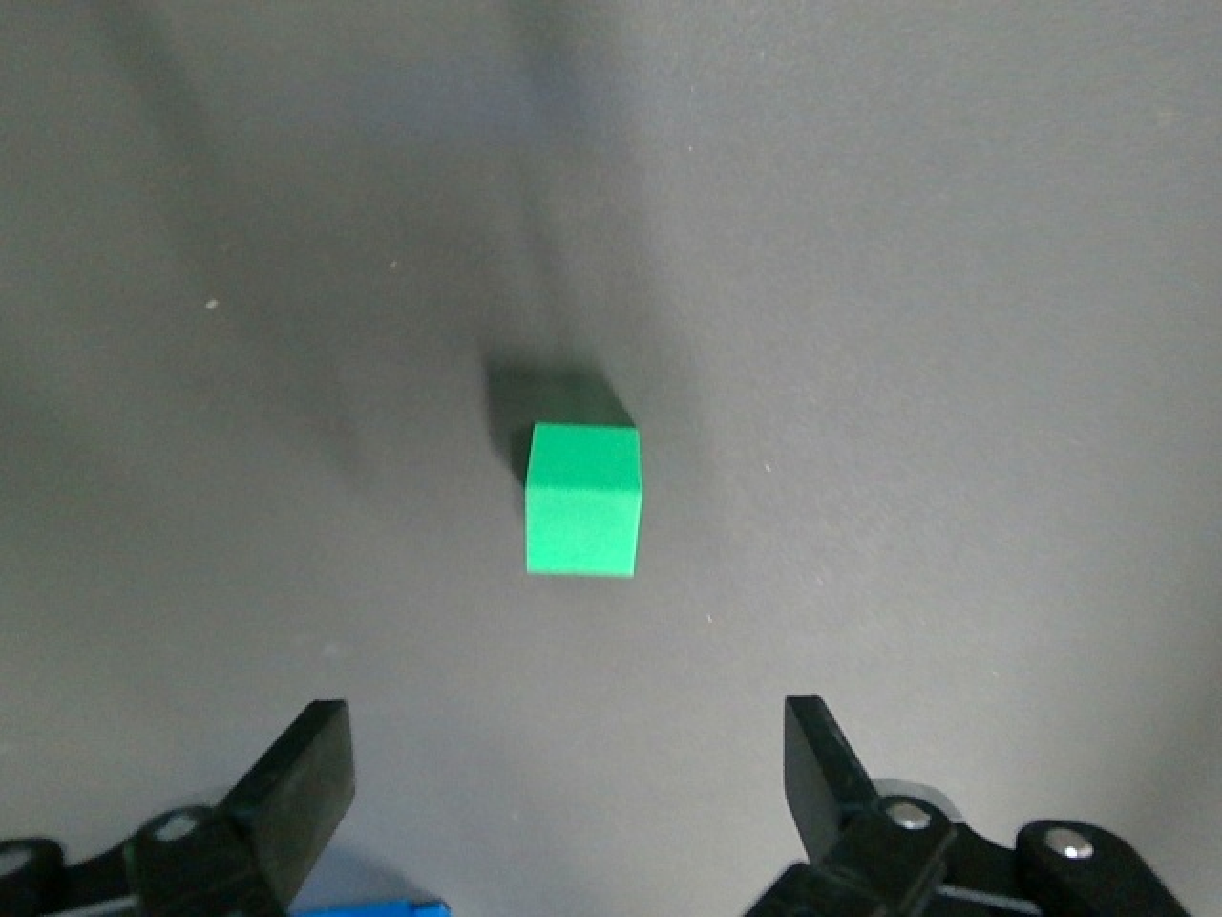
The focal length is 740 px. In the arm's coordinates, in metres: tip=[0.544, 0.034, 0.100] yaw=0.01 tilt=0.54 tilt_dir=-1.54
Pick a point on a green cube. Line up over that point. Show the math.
Green cube: at (583, 472)
Spot straight below the gripper: (578, 524)
Error right in the image ≈ 0.001 m
Error up in the image ≈ 0.013 m
Image right, in the arm's axes = (cos(yaw), sin(yaw)) = (cos(0.01), sin(0.01)) = (1.000, 0.010)
Image up, in the arm's axes = (-sin(yaw), cos(yaw)) = (-0.010, 1.000)
Move = error right · image right + error up · image up = 0.001 · (1.000, 0.010) + 0.013 · (-0.010, 1.000) = (0.001, 0.013) m
Goal = tip + move = (0.544, 0.034) + (0.001, 0.013) = (0.545, 0.047) m
Length of the move = √(0.001² + 0.013²) = 0.013 m
Lined up before moving (within 0.02 m)? 0.013 < 0.02, so yes
